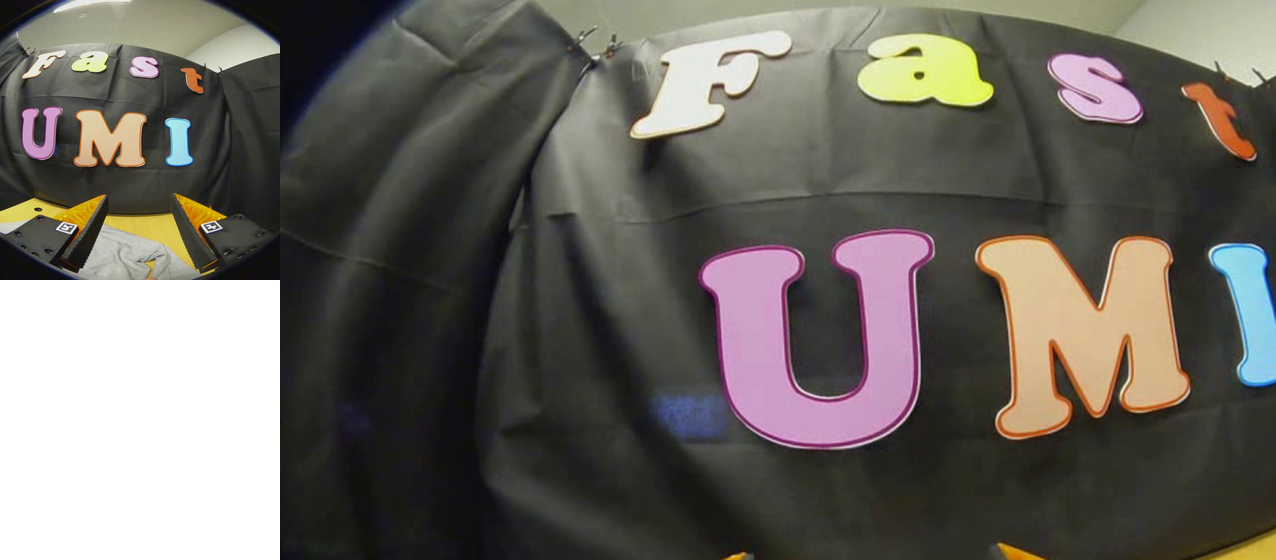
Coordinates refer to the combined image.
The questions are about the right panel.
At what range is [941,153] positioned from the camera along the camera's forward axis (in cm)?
64.4

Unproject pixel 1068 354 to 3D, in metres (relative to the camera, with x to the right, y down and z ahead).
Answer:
(0.382, 0.100, 0.480)

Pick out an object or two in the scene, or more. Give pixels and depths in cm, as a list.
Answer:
- black booth wall [614,409]: 60.7 cm

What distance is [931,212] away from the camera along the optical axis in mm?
611

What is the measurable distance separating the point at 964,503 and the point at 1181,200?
675mm

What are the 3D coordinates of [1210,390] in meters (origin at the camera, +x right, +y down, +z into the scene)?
(0.616, 0.149, 0.378)

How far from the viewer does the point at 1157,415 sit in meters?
0.40

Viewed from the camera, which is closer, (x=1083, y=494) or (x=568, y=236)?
(x=1083, y=494)

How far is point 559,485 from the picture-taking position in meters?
0.55

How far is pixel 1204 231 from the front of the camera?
18.22 inches

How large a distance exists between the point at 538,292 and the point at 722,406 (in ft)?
1.25

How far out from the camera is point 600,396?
0.61 m

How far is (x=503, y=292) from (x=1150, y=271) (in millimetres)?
1031

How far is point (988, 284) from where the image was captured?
0.55 meters

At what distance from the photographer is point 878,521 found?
49.2 centimetres

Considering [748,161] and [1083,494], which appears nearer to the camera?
[1083,494]

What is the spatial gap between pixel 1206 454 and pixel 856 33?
1103 mm

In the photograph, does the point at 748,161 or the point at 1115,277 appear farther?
the point at 748,161
